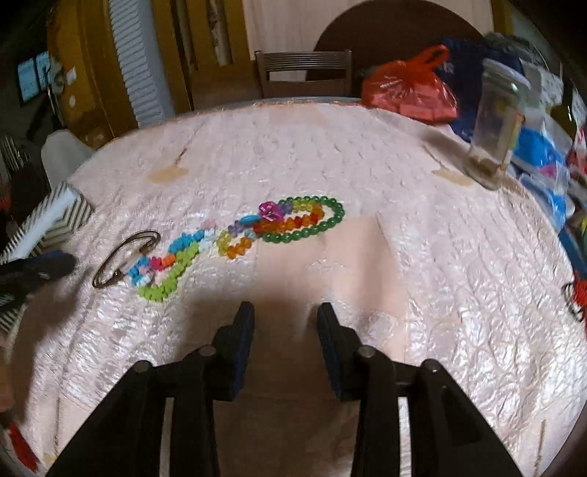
Estimate how far from the lens the spot at (420, 327) is. Reply in plain English.
Answer: The spot at (420, 327) is at a depth of 11.2 cm.
Is it more than 20 cm from the camera to the spot at (193, 122)? Write 1 for yes and 0 for no.
Answer: 1
farther from camera: the spot at (273, 424) or the spot at (142, 259)? Reply in plain English.
Answer: Comparing the spot at (142, 259) and the spot at (273, 424), the more distant object is the spot at (142, 259).
How much distance separates the camera from the spot at (157, 339)? Reply in plain English.
Answer: The range from the camera to the spot at (157, 339) is 12.2 cm.
How far is the spot at (435, 269) located from the spot at (273, 424)? Reply in plain English.
Answer: Measured point to point, the spot at (435, 269) and the spot at (273, 424) are 14.6 cm apart.
So how far away from us is the spot at (293, 80) in this picture? Reply in plain English.
Answer: The distance between the lens and the spot at (293, 80) is 80.3 cm.
How far is the spot at (435, 269) from where the picture was taken? Reply in plain English.
Answer: The depth at the spot at (435, 269) is 13.7 cm.
